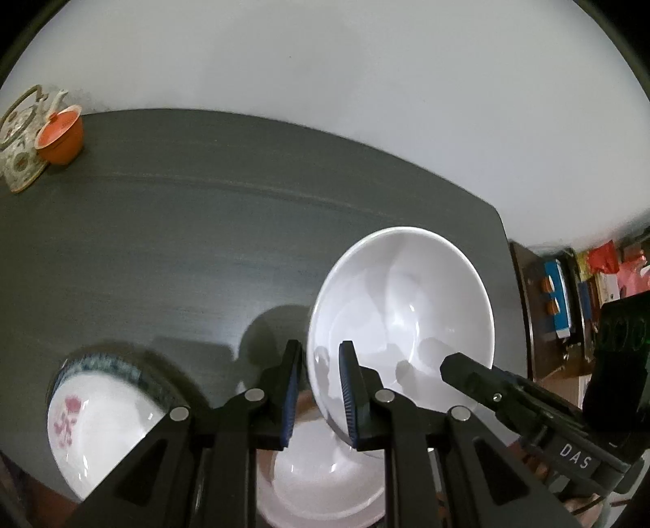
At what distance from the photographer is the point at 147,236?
22.7cm

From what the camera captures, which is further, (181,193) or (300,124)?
(300,124)

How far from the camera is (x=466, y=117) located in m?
0.307

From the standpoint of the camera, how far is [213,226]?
0.260m

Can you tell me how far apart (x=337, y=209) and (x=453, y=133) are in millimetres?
269

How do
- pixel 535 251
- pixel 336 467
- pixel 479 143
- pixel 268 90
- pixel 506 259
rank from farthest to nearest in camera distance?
pixel 535 251
pixel 506 259
pixel 479 143
pixel 268 90
pixel 336 467

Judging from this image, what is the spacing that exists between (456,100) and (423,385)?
0.407 m

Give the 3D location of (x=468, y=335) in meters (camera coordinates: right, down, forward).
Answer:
(0.102, 0.041, 0.150)

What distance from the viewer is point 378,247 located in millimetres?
139

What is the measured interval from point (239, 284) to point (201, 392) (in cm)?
11.9

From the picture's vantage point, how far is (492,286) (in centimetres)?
42.9

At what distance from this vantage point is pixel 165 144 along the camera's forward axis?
267 mm

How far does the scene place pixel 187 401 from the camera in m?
0.193

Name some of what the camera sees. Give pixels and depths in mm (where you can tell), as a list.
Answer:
- patterned teapot (21, 139)
- dark table (204, 244): 250 mm
- orange lidded cup (61, 137)
- large white bowl (403, 321): 173 mm

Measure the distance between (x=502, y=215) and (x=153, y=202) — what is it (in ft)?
2.587

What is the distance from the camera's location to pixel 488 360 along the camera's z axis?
0.134 m

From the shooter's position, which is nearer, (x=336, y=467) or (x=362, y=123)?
(x=336, y=467)

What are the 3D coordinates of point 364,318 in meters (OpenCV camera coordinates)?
(0.029, 0.028, 0.166)
